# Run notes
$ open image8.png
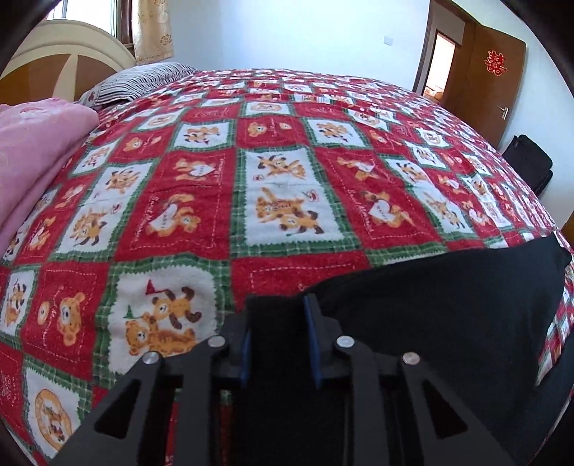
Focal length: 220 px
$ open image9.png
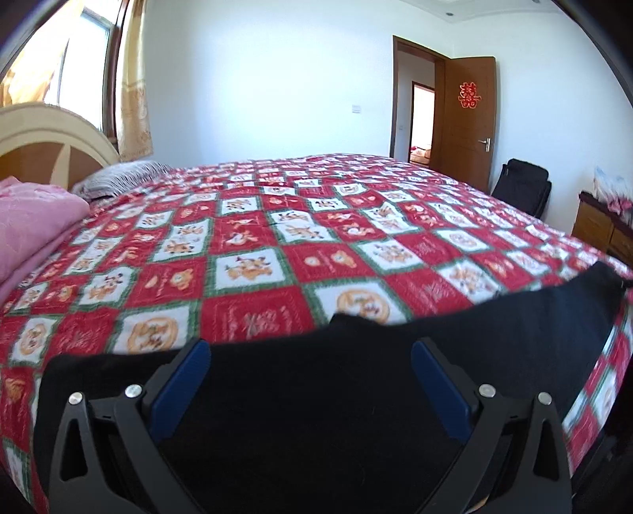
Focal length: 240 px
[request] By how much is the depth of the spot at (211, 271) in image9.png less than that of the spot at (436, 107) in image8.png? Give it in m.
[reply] 0.498
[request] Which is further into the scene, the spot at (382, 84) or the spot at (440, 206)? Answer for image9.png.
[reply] spot at (382, 84)
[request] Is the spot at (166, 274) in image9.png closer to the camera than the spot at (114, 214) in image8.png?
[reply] No.
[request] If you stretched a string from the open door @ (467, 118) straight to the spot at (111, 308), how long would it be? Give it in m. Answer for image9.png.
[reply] 3.139
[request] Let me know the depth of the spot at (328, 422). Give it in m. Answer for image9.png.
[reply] 0.114
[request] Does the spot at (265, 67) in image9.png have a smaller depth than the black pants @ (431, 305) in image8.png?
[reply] No.
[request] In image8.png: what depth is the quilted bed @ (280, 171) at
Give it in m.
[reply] 0.213
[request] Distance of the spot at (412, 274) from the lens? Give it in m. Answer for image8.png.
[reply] 0.136
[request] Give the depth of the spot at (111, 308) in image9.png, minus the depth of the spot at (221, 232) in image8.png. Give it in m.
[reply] 0.037
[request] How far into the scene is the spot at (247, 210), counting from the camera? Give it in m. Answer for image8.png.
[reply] 0.174
